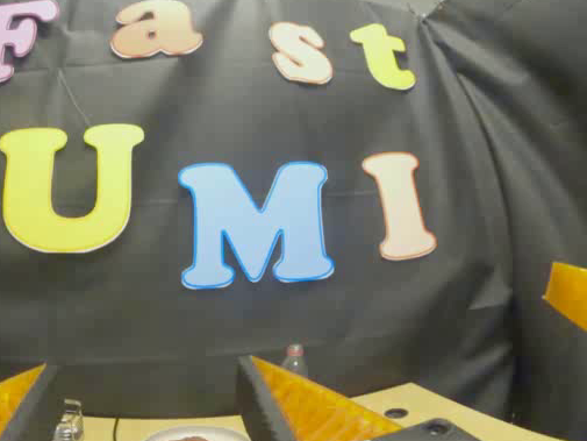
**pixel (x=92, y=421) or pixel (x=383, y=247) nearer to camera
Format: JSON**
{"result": "pixel (x=92, y=421)"}

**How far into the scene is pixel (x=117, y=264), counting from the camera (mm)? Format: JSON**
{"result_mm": 735}

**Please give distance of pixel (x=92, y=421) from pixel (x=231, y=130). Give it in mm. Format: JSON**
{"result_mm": 866}

